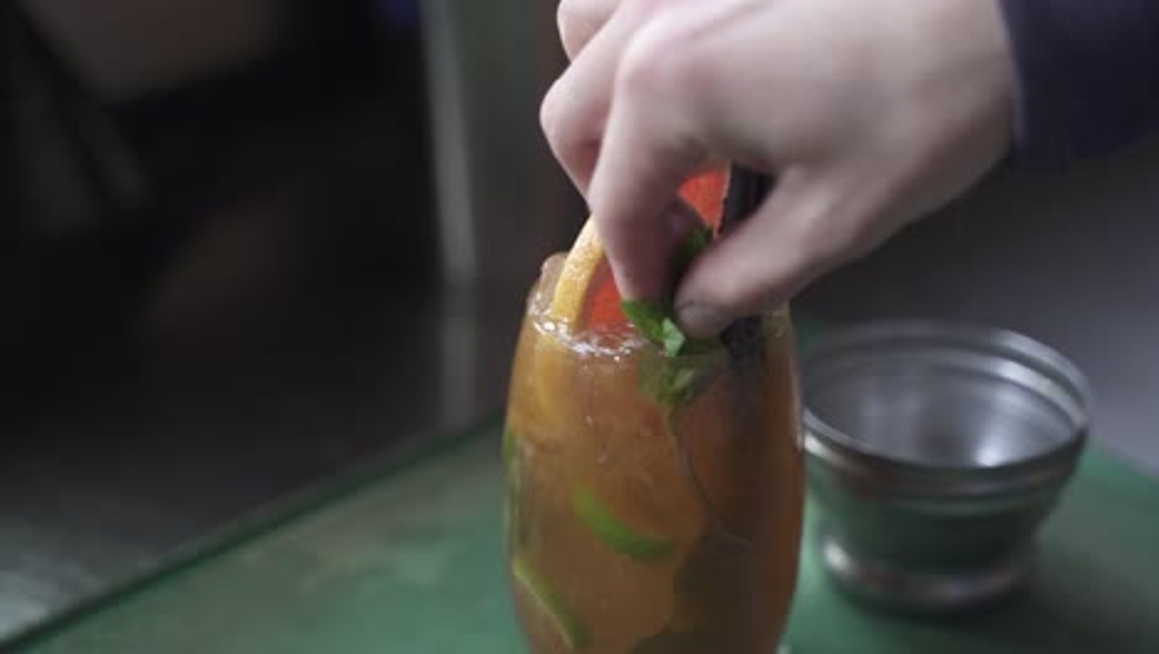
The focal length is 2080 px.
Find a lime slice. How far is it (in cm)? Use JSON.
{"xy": [617, 528], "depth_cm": 55.0}
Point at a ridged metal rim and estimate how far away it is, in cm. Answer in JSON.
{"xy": [949, 340], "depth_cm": 72.8}
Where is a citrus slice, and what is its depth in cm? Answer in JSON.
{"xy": [595, 273], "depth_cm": 53.8}
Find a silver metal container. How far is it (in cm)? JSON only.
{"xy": [937, 457], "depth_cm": 72.0}
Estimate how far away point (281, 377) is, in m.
0.852
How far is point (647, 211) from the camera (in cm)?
46.9
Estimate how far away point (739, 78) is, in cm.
43.9
